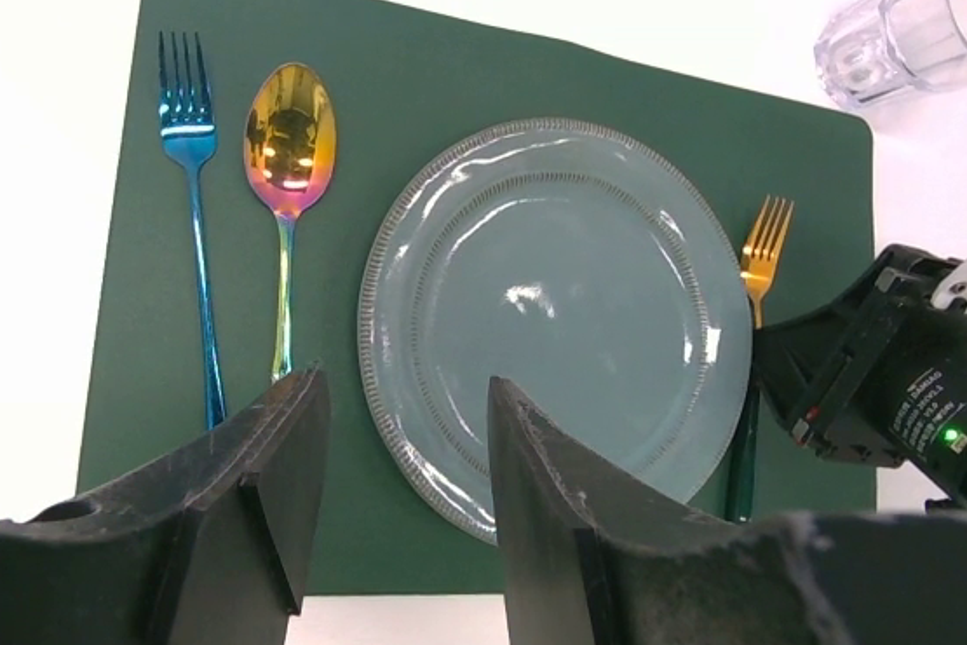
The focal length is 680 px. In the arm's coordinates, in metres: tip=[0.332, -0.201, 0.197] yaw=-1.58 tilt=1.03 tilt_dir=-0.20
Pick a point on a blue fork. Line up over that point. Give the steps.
Blue fork: at (189, 138)
Where the gripper would land: (303, 385)
Gap right in the image ~ -0.056 m
Gap up in the image ~ 0.112 m
Image right, in the arm's axes = (cos(yaw), sin(yaw)) = (cos(-1.58), sin(-1.58)) = (-0.009, -1.000)
Image up, in the arm's axes = (-sin(yaw), cos(yaw)) = (1.000, -0.009)
Move = gap right * image right + gap up * image up = -0.056 * (-0.009, -1.000) + 0.112 * (1.000, -0.009) = (0.113, 0.055) m
Target = tip + move = (0.332, -0.201) + (0.113, 0.055) = (0.445, -0.146) m
Length of the move = sqrt(0.113**2 + 0.055**2) = 0.126 m
Lined up to begin with (within 0.02 m)? 0.126 >= 0.02, so no
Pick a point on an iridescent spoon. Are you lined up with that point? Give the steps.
Iridescent spoon: at (290, 129)
Where the gripper would land: (303, 385)
Gap right in the image ~ -0.012 m
Gap up in the image ~ 0.114 m
Image right, in the arm's axes = (cos(yaw), sin(yaw)) = (cos(-1.58), sin(-1.58)) = (-0.009, -1.000)
Image up, in the arm's axes = (-sin(yaw), cos(yaw)) = (1.000, -0.009)
Move = gap right * image right + gap up * image up = -0.012 * (-0.009, -1.000) + 0.114 * (1.000, -0.009) = (0.114, 0.011) m
Target = tip + move = (0.332, -0.201) + (0.114, 0.011) = (0.446, -0.190) m
Length of the move = sqrt(0.114**2 + 0.011**2) = 0.115 m
Lined up (within 0.02 m)? 0.115 >= 0.02, so no
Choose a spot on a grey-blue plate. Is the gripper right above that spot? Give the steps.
Grey-blue plate: at (549, 257)
Where the gripper would land: (303, 385)
Gap right in the image ~ 0.125 m
Gap up in the image ~ 0.068 m
Image right, in the arm's axes = (cos(yaw), sin(yaw)) = (cos(-1.58), sin(-1.58)) = (-0.009, -1.000)
Image up, in the arm's axes = (-sin(yaw), cos(yaw)) = (1.000, -0.009)
Move = gap right * image right + gap up * image up = 0.125 * (-0.009, -1.000) + 0.068 * (1.000, -0.009) = (0.067, -0.126) m
Target = tip + move = (0.332, -0.201) + (0.067, -0.126) = (0.399, -0.327) m
Length of the move = sqrt(0.067**2 + (-0.126)**2) = 0.143 m
Lined up (within 0.02 m)? 0.143 >= 0.02, so no
